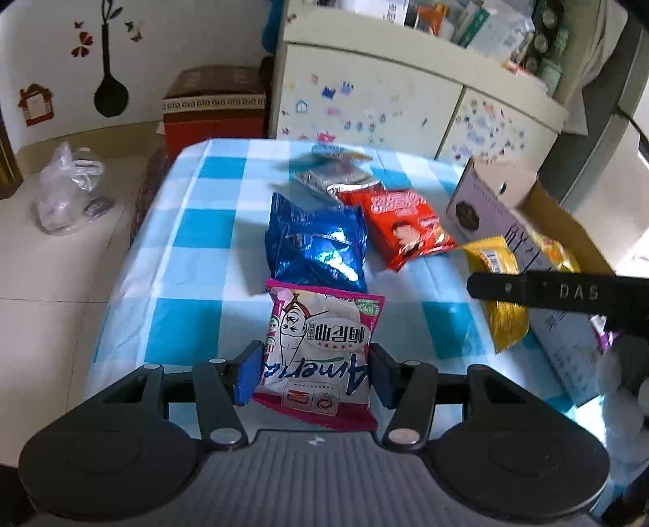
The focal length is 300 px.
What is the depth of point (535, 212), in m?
0.376
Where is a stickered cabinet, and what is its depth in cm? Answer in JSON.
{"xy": [365, 101], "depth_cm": 36.4}
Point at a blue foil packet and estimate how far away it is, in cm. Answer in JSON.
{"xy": [316, 243], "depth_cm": 21.9}
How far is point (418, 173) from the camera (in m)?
0.402
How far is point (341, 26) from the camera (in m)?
0.275
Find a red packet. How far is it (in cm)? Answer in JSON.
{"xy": [405, 226], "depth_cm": 26.8}
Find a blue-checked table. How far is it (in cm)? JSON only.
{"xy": [194, 226], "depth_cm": 26.9}
